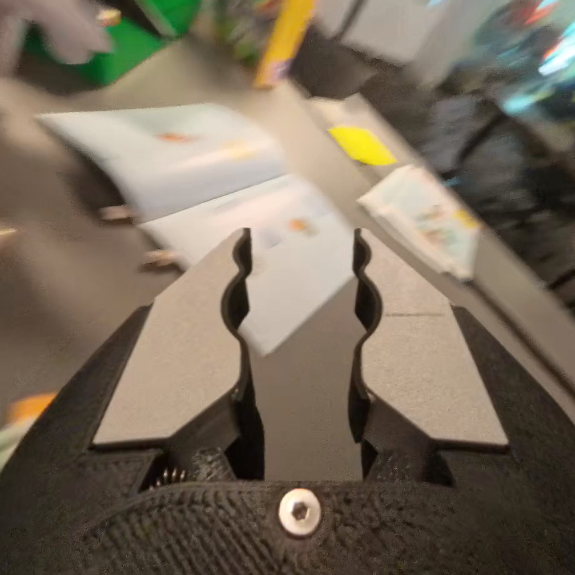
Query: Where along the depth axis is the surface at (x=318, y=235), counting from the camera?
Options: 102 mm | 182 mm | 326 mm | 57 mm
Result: 326 mm
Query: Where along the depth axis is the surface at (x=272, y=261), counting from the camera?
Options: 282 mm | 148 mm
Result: 282 mm
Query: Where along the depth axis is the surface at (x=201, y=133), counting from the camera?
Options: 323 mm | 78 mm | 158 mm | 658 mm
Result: 323 mm
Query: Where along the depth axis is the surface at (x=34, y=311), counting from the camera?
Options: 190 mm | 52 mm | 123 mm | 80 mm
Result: 190 mm
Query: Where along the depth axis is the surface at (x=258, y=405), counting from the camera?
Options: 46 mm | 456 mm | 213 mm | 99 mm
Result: 213 mm
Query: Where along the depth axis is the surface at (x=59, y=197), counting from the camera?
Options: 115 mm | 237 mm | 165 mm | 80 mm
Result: 237 mm
